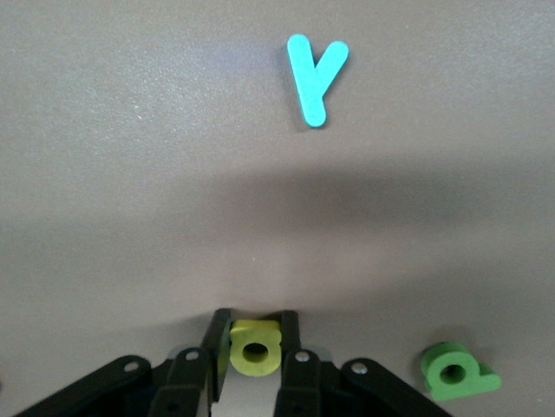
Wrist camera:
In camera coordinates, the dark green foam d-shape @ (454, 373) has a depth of 16 cm.
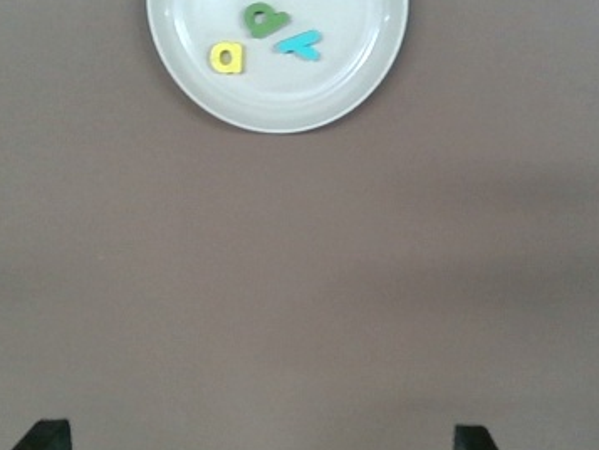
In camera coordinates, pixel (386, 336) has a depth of 60 cm.
